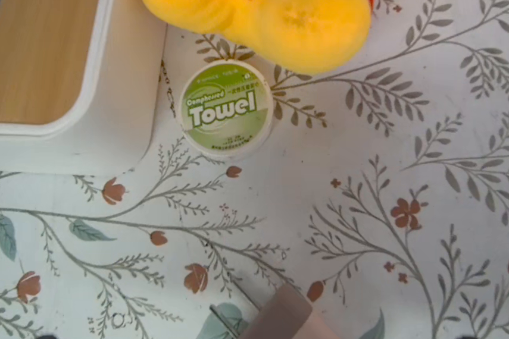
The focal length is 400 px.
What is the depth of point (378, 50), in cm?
20.3
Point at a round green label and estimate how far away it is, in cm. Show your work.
Position in the image: (225, 110)
Edge pixels: (182, 114), (267, 100)
Span in pixels = sqrt((267 - 182)**2 + (114 - 100)**2) = 86 px
True span ~ 4.1 cm
Distance = focal length * true span / span in pixels = 400 * 4.1 / 86 = 19.1 cm
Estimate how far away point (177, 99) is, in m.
0.20
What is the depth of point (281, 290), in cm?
15.6
